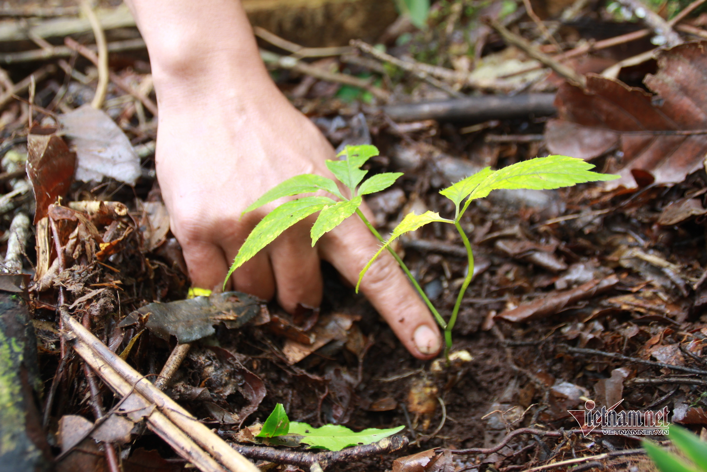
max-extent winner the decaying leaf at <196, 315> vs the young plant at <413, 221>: the young plant
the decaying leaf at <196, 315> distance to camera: 9.8in
